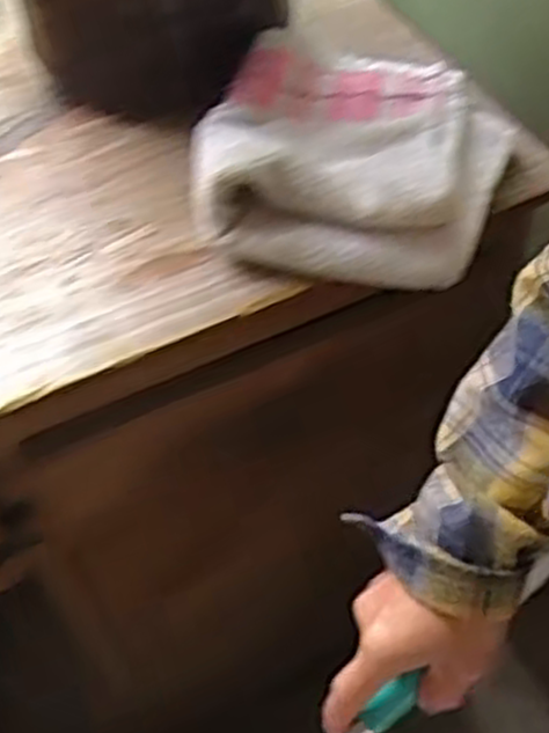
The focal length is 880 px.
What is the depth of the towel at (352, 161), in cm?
57.1
